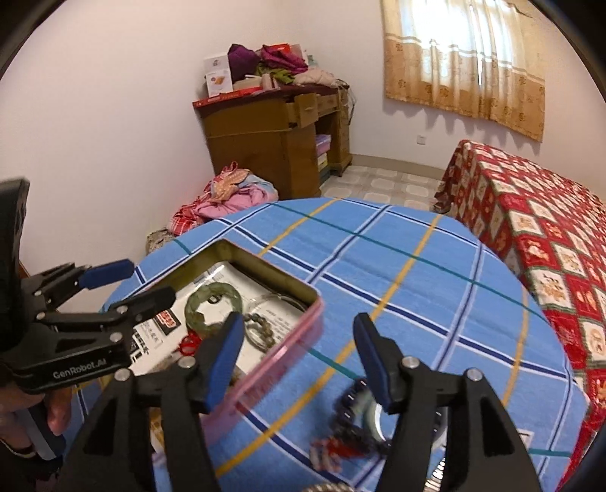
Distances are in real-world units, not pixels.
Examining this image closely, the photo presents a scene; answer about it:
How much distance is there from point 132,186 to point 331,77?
135.9cm

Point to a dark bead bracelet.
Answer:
[352,408]

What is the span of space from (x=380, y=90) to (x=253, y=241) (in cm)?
198.9

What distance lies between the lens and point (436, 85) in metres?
1.175

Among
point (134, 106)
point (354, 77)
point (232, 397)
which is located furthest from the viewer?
point (354, 77)

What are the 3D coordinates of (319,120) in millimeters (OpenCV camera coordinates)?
(179, -1053, 1543)

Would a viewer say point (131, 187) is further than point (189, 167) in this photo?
No

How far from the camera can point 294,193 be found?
4.059 feet

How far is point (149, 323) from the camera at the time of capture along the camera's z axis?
21.3 centimetres

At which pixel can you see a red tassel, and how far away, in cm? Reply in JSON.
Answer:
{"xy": [333, 446], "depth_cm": 11.9}

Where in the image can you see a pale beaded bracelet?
(261, 333)

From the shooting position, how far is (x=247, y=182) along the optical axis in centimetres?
116.9

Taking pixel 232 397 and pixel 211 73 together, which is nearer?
pixel 232 397

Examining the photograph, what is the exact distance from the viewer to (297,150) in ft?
3.693

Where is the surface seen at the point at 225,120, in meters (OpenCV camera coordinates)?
(-0.387, -0.752, 1.070)

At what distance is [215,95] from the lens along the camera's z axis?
3.240 feet

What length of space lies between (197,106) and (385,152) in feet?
5.365

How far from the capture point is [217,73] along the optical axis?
0.902 meters

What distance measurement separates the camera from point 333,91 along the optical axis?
4.299ft

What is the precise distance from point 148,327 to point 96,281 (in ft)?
0.285

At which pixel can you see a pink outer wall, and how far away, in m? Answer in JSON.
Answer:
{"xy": [287, 347], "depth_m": 0.158}

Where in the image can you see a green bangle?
(212,302)

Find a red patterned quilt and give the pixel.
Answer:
(548, 246)
